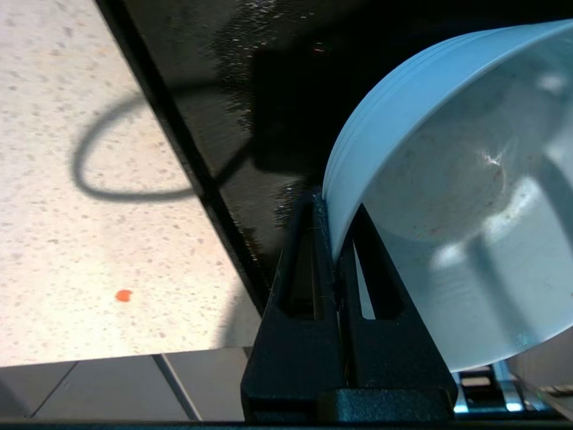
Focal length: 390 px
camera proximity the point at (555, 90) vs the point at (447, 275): The point at (555, 90)
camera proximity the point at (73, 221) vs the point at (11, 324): The point at (73, 221)
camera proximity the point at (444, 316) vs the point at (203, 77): The point at (444, 316)
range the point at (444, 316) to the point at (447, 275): 0.7 inches
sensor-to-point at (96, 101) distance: 8.4 inches
